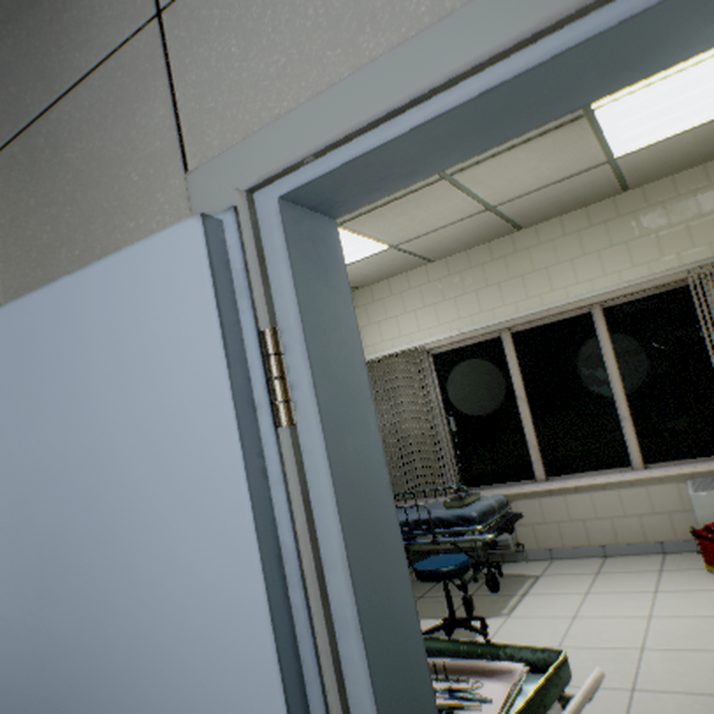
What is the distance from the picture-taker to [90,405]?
1.15 metres

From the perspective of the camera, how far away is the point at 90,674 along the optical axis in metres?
1.13

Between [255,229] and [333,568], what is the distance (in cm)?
64

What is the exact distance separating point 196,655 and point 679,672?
3.12 metres

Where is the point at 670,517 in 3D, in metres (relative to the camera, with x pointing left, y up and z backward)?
(-2.82, -1.44, -5.09)

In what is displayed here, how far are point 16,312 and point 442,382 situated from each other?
18.0 ft

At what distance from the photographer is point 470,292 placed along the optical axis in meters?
6.10

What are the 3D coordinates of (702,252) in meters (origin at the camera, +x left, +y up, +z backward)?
(-3.04, 0.92, -4.97)

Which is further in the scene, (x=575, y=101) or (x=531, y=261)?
(x=531, y=261)

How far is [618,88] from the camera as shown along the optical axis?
36.2 inches

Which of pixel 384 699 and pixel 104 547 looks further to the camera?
pixel 104 547

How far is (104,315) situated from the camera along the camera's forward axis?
1.14 m

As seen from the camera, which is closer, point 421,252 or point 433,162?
point 433,162

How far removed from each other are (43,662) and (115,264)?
0.86 m

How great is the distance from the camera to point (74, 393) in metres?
1.17

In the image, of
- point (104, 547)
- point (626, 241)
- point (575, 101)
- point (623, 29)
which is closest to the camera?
point (623, 29)

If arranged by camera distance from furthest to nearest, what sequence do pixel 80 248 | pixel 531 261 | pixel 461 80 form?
pixel 531 261, pixel 80 248, pixel 461 80

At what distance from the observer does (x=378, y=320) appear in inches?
263

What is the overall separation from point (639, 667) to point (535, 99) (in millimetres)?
3426

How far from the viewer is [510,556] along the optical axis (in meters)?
5.83

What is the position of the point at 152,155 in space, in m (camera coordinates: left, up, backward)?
(0.46, 0.45, -1.25)

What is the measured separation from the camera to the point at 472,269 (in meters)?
6.08

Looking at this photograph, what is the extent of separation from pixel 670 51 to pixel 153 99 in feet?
3.34
